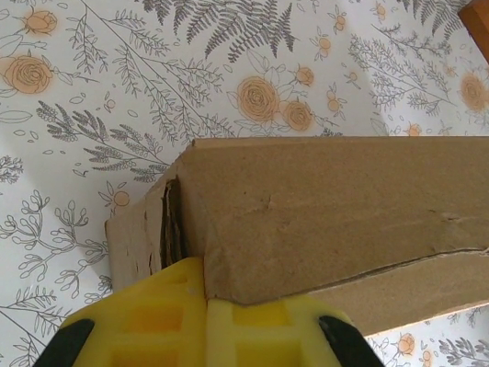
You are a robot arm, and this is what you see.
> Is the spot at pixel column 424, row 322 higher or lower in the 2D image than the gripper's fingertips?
lower
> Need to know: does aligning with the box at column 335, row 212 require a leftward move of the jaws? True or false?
false
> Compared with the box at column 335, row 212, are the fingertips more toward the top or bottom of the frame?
bottom
